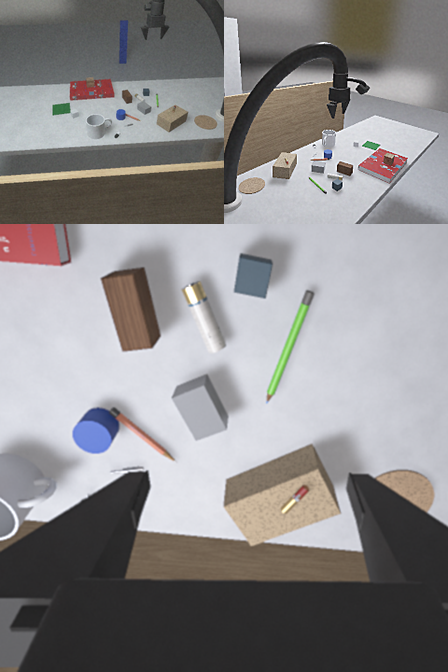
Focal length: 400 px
As far as I can tell, the battery near (x=204, y=316) is 40.8 cm from the camera.
The estimated depth of the pen near (x=290, y=343) from the camera is 42.6 cm.
From the viewpoint of this photo, the pencil near (x=140, y=433) is 50.1 cm away.
In this photo, of the box near (x=273, y=489) and the block near (x=132, y=308), the more distant one is the box.
Measured in 3D, the distance from the pen near (x=290, y=343) to the battery near (x=204, y=316) is 9.6 cm.
As for the cube near (x=254, y=276) and the spot at pixel (x=233, y=474), the farther away is the spot at pixel (x=233, y=474).
From where the picture was taken, the spot at pixel (x=73, y=371) is about 47.3 cm away.
The estimated distance from the spot at pixel (x=233, y=474) to the pencil near (x=140, y=433) is 13.4 cm.
